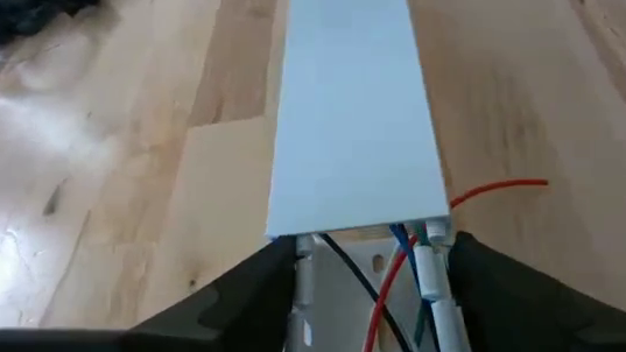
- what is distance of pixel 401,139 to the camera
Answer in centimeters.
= 11
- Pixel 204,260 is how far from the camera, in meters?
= 0.16
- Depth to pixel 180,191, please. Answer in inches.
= 7
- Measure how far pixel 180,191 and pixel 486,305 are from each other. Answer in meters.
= 0.15
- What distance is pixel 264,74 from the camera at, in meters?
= 0.22
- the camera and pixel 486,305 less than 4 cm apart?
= No
